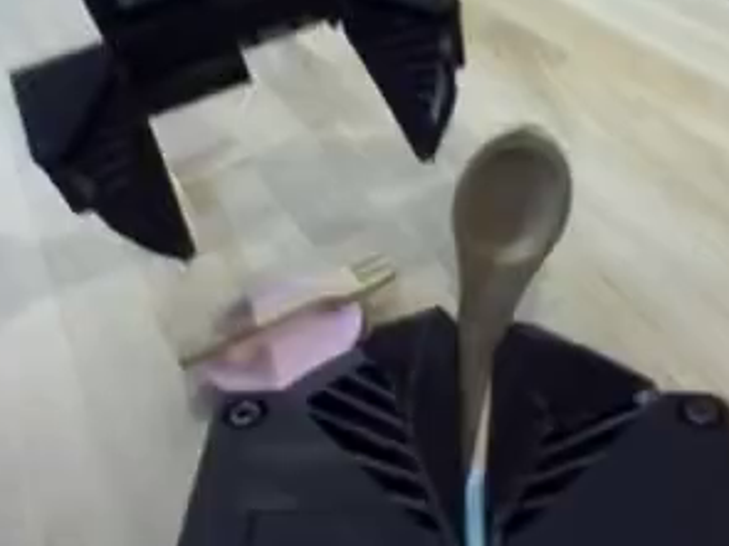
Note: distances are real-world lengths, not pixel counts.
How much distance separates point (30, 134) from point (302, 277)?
17.3cm

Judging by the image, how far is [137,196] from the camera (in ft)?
1.178

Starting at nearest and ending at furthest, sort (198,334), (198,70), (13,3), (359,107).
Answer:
(198,70) → (198,334) → (359,107) → (13,3)

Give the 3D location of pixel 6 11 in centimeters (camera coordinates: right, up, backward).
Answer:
(-34.7, 25.7, -92.7)

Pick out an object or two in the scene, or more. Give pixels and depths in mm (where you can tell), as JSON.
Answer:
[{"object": "spoon", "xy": [500, 260]}, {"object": "pale wooden fork", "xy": [324, 287], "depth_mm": 463}]

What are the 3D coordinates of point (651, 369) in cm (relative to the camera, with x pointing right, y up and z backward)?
(12.6, -4.3, -38.7)

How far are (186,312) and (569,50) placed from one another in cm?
32.3

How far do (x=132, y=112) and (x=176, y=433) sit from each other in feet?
0.489

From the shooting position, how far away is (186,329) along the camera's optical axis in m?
0.484

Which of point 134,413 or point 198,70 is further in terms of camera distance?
point 134,413

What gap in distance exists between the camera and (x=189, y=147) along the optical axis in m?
0.634

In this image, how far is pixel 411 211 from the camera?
517 millimetres

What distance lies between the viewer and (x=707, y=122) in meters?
0.519

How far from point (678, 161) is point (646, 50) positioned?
137 mm

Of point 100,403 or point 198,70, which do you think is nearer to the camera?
point 198,70

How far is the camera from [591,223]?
1.547ft

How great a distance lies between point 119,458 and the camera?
42.4cm

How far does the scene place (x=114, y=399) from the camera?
0.456 meters
